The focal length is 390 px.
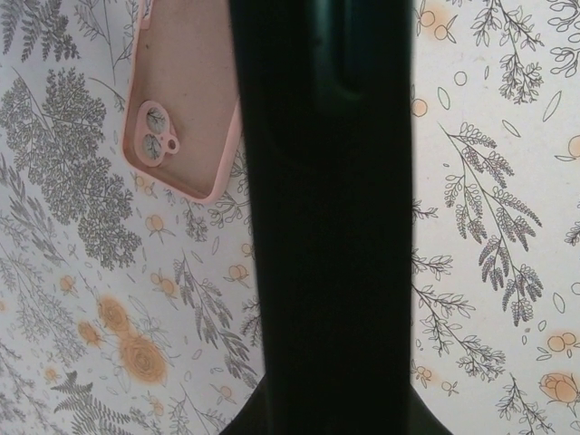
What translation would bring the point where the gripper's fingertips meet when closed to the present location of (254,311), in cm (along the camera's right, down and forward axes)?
(-3.4, 2.8, 16.9)

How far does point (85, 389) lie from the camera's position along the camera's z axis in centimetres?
36.6

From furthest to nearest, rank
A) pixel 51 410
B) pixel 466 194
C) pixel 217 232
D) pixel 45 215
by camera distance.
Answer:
pixel 51 410
pixel 45 215
pixel 217 232
pixel 466 194

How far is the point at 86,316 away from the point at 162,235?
0.396 feet

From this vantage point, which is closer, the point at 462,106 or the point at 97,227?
the point at 462,106

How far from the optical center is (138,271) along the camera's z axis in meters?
0.30

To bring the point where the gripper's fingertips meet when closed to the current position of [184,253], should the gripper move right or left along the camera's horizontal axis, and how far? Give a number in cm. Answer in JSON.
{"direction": "left", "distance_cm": 8.2}

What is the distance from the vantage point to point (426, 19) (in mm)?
176

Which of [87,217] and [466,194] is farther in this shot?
[87,217]

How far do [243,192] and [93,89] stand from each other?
0.13m

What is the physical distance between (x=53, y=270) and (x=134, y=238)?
101 mm

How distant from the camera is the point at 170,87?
0.24 m

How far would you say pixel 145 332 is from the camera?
0.31m

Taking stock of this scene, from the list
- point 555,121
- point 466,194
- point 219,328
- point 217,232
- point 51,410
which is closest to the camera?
point 555,121

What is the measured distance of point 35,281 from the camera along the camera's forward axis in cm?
35.4

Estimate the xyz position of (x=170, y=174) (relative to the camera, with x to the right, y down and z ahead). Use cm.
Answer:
(-7.5, -2.7, 25.7)

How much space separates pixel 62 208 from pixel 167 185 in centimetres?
11.6

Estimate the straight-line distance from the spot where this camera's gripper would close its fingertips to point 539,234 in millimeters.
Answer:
141

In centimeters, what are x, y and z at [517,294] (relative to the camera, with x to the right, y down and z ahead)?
(11.7, 4.0, 19.0)

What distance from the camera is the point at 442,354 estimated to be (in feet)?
0.71

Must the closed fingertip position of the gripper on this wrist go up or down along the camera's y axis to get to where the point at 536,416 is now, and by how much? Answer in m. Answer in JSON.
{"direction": "down", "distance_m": 0.075}

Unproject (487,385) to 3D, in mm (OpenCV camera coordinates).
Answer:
(110, 94, 209)

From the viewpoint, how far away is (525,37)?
0.16m

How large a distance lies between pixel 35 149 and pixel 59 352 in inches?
7.15

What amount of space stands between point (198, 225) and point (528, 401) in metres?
0.22

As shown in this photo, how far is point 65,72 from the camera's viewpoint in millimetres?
277
